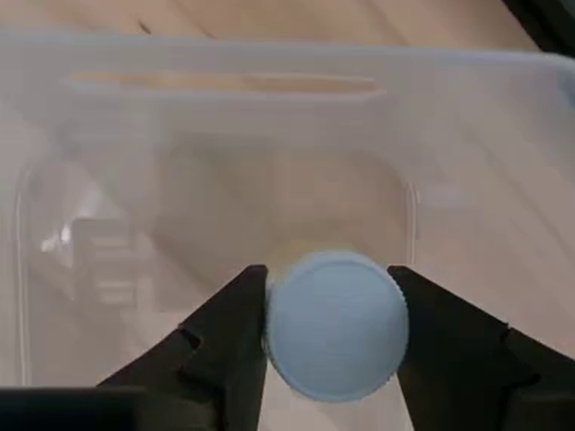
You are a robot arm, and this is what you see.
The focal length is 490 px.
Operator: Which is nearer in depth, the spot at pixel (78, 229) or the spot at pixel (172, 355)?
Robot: The spot at pixel (172, 355)
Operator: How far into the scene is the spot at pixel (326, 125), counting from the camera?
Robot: 15.1 cm
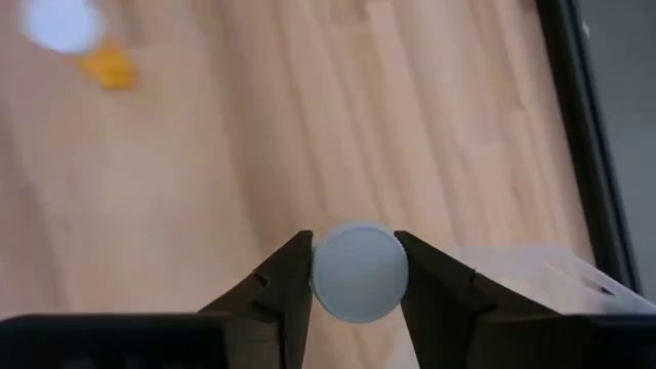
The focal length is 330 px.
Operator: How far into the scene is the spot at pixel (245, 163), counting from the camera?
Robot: 21.5 cm
